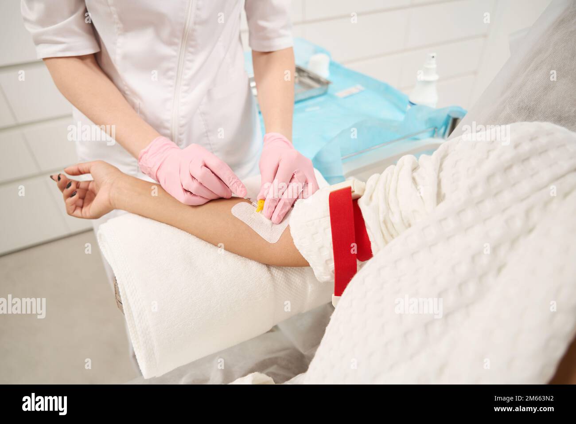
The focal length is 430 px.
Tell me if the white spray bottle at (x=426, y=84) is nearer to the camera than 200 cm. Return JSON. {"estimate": true}
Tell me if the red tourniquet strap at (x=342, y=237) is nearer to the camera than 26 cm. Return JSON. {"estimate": false}
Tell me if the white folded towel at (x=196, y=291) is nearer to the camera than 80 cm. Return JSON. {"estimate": true}
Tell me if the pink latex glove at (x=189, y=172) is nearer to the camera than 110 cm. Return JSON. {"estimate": true}
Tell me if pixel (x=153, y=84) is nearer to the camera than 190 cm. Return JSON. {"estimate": true}
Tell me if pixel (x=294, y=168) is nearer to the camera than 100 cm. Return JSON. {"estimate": true}
